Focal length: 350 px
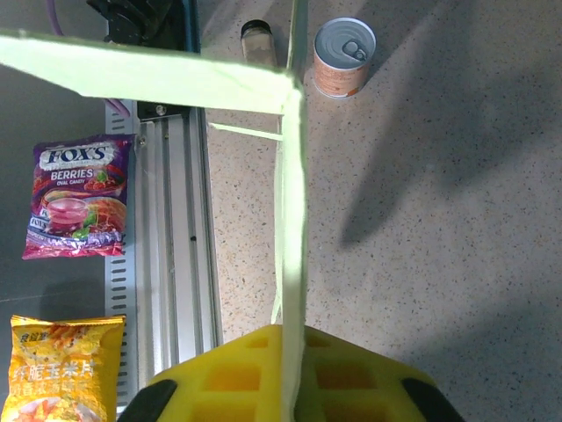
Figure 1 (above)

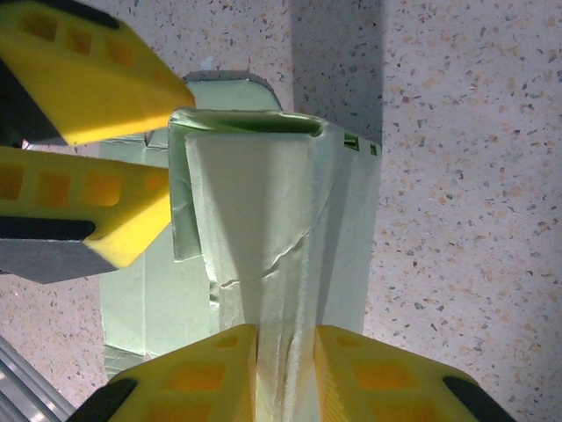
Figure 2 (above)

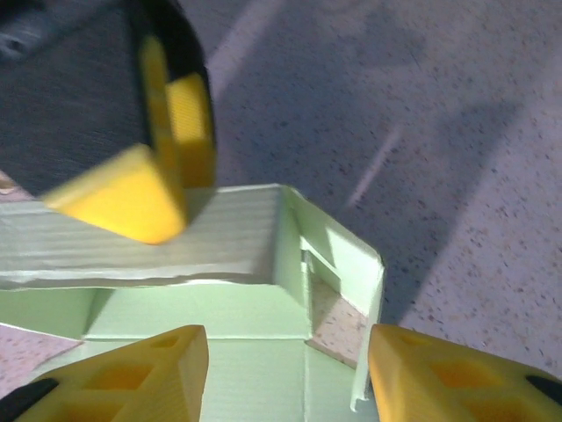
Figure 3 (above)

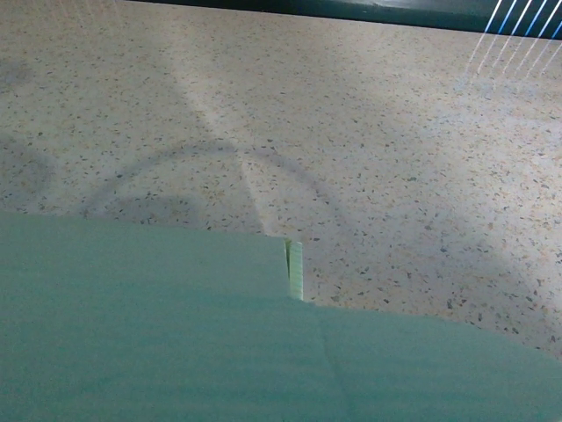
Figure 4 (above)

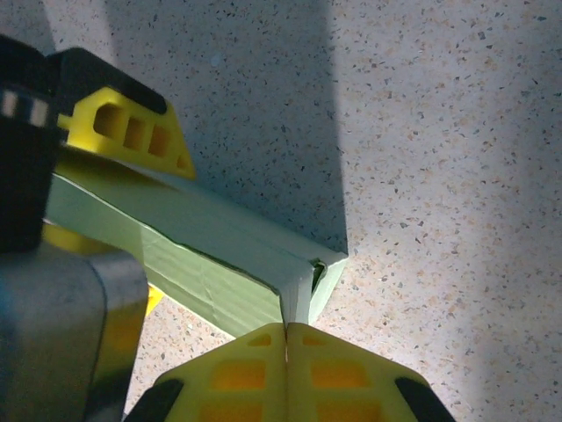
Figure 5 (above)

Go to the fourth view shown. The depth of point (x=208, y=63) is 33.4 centimeters.
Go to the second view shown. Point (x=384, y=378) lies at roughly 7.1 centimeters from the camera.
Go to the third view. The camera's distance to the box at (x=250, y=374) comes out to 18.9 centimeters.
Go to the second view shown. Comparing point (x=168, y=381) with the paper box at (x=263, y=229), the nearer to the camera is point (x=168, y=381).
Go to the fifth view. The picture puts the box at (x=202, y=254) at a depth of 10.7 centimeters.
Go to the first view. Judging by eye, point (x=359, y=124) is 45.8 centimeters from the camera.
